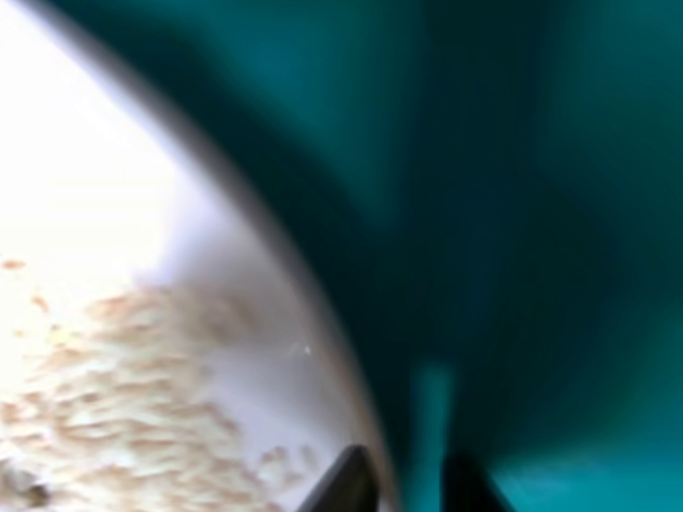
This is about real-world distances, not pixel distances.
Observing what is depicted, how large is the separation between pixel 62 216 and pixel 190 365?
0.089 ft

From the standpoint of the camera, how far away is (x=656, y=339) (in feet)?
0.251

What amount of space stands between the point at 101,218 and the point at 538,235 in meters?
0.058

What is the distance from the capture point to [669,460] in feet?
0.272

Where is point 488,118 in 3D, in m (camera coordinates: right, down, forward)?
(0.018, -0.017, 0.072)

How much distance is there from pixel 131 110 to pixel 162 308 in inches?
1.10

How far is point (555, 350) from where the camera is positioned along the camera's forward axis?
0.265 ft

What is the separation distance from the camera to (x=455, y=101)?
72 mm

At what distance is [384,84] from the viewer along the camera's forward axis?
73 millimetres

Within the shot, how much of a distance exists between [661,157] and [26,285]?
8.7cm

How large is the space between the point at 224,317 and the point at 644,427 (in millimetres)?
62

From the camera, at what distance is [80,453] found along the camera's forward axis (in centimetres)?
10.2

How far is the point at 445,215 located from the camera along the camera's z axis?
0.077 meters

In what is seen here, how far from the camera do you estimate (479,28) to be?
68 millimetres

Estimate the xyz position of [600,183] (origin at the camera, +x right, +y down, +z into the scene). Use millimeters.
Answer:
(32, -9, 71)

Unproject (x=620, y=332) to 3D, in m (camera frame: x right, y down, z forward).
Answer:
(0.038, 0.010, 0.077)

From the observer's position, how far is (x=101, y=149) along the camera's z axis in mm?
81

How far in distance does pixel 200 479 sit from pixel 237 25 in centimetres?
7.1
